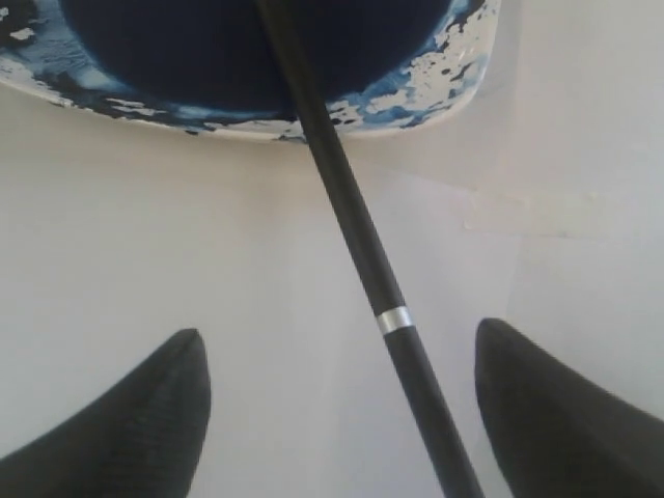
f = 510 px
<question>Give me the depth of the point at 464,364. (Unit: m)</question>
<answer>0.18 m</answer>
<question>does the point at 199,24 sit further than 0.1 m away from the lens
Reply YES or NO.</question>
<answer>YES</answer>
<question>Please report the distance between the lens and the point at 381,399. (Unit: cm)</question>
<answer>17 cm</answer>
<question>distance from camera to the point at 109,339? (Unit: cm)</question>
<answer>19 cm</answer>
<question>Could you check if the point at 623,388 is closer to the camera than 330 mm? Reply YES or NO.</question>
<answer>YES</answer>
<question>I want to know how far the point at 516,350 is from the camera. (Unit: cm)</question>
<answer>10 cm</answer>
